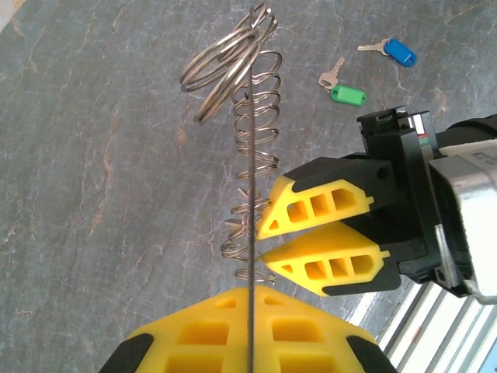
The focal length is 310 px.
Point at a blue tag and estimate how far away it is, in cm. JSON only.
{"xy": [402, 54], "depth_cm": 41.7}
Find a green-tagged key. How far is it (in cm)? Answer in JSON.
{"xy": [352, 96], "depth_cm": 41.5}
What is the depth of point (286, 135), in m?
0.42
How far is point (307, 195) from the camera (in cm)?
15.4
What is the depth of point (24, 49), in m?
0.47
